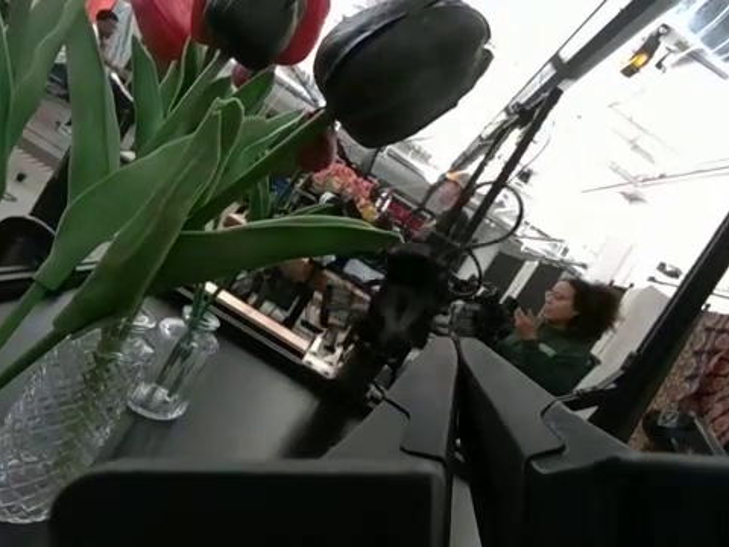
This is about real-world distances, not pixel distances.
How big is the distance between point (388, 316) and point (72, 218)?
0.388 m

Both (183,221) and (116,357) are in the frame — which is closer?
(183,221)

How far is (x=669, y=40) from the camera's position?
3.156 metres

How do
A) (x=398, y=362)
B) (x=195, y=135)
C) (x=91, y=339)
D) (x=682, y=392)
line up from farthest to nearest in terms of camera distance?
(x=682, y=392) → (x=398, y=362) → (x=91, y=339) → (x=195, y=135)

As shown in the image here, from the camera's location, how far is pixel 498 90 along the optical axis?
177.49 inches

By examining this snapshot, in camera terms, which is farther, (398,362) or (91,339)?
(398,362)

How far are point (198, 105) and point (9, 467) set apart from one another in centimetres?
22.8

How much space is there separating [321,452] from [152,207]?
1.570ft

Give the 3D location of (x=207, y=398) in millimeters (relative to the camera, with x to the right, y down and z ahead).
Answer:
(-167, 135, 547)

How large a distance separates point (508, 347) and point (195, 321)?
6.299 ft

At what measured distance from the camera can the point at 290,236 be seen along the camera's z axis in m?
0.144

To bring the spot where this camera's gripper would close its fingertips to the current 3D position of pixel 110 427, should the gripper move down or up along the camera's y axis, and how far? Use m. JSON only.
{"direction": "down", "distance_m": 0.074}

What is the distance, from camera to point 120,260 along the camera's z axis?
15.0cm

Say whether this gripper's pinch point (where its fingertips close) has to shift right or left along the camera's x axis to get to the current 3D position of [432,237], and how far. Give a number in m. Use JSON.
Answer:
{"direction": "right", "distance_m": 0.066}

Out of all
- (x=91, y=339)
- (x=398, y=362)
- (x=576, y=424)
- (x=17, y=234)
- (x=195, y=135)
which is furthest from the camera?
(x=398, y=362)

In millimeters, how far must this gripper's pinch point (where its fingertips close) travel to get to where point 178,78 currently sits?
240

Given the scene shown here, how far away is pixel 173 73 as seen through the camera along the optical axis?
28.1cm

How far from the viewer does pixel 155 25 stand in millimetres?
280

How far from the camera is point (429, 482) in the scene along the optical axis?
3.4 cm

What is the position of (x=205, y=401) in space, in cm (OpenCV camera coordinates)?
(-16.6, 13.6, 53.8)

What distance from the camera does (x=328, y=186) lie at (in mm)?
2273

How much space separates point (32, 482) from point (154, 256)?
9.18 inches

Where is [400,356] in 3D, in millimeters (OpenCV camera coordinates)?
(54, 123, 727)

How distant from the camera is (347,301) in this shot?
1.925 feet

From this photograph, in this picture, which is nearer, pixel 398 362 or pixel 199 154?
pixel 199 154

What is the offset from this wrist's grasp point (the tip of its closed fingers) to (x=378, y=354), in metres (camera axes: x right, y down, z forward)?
(0.002, 0.101, 0.624)

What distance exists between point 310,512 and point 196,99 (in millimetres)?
234
